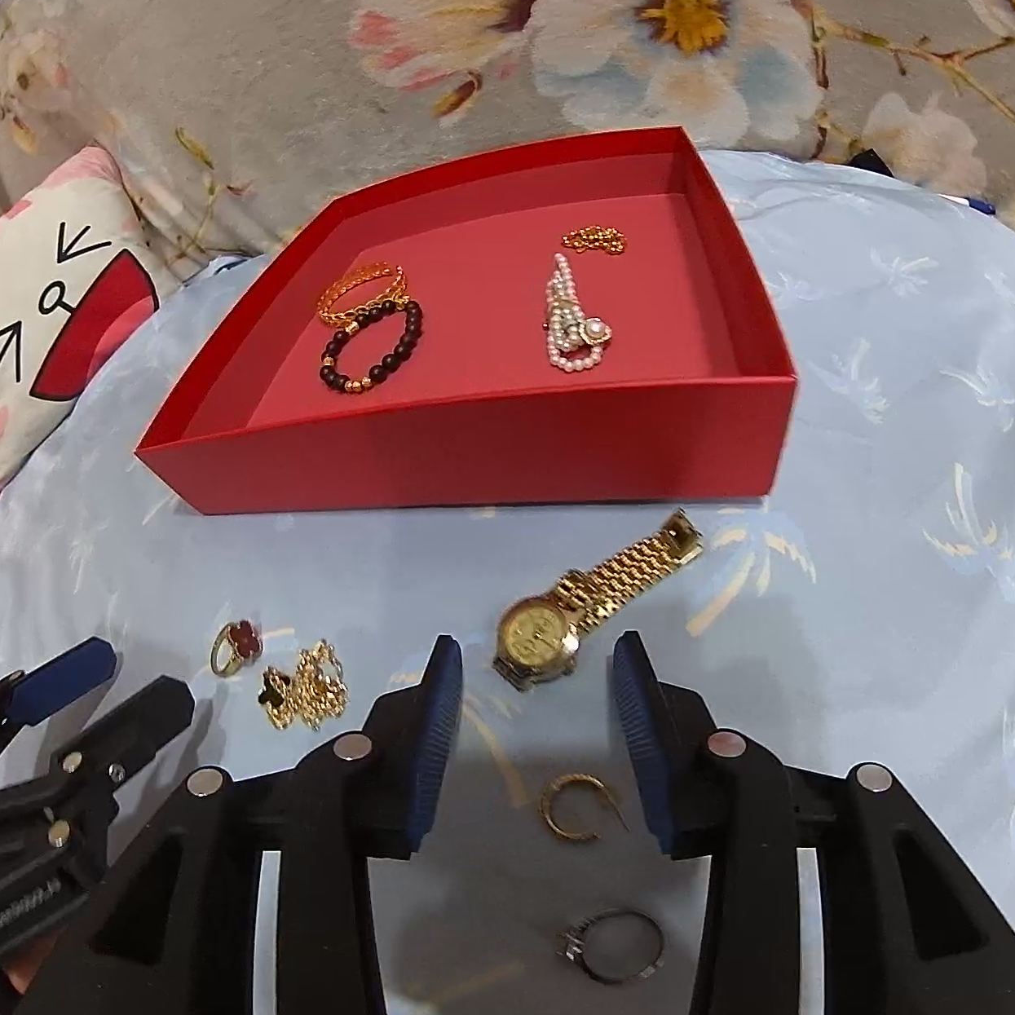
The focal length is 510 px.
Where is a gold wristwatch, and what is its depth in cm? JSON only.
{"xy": [540, 631], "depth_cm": 13.0}
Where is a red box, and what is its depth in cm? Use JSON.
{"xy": [686, 406], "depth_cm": 11.7}
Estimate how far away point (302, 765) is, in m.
0.070
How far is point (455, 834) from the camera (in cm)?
10.8
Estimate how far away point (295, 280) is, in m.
0.256
